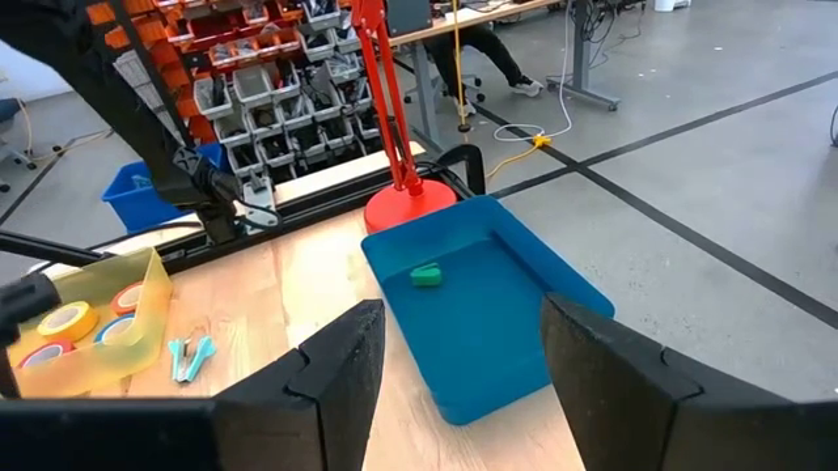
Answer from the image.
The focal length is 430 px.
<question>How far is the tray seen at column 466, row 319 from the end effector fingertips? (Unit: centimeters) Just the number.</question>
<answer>39.3</answer>
